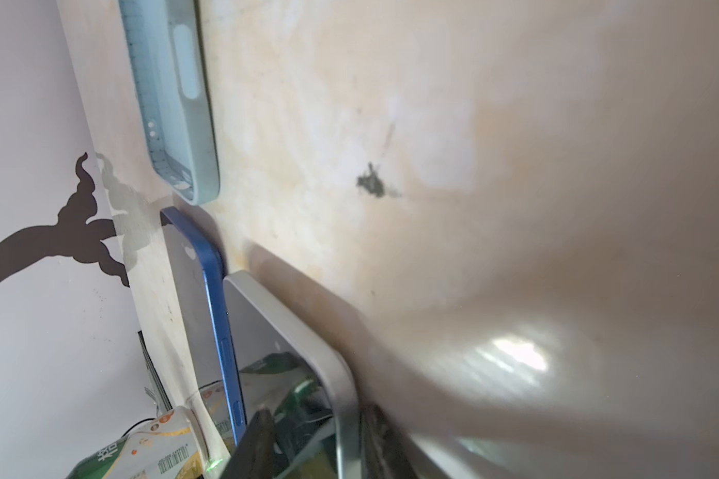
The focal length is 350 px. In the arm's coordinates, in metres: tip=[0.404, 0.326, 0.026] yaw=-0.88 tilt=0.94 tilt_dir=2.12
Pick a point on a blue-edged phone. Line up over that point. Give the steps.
Blue-edged phone: pixel (193, 257)
Where the gripper would land: (313, 424)
Error right in the picture: about -0.094 m
Error up in the picture: about 0.012 m
Picture right, in the arm's axes = (cos(yaw), sin(yaw)) = (cos(-0.88), sin(-0.88)) = (0.637, -0.771)
Picture up, in the arm's axes = (-sin(yaw), cos(yaw)) = (0.771, 0.637)
Move = error right * picture right + error up * picture up = -0.094 * (0.637, -0.771) + 0.012 * (0.771, 0.637) = (-0.051, 0.080) m
Goal = tip + move = (0.404, 0.326) + (-0.051, 0.080) = (0.353, 0.406) m
Distance to move = sqrt((-0.051)^2 + 0.080^2) = 0.095 m
Lined up to begin with (within 0.02 m)? 0.095 >= 0.02, so no
